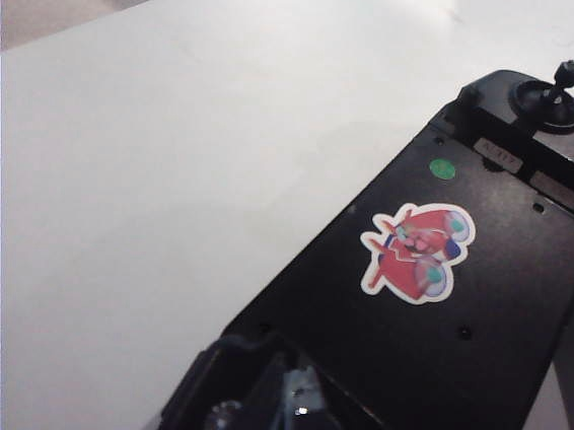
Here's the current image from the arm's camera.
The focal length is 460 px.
The reddish sticker at <416, 246> lies roughly 74 millimetres from the fingertips.
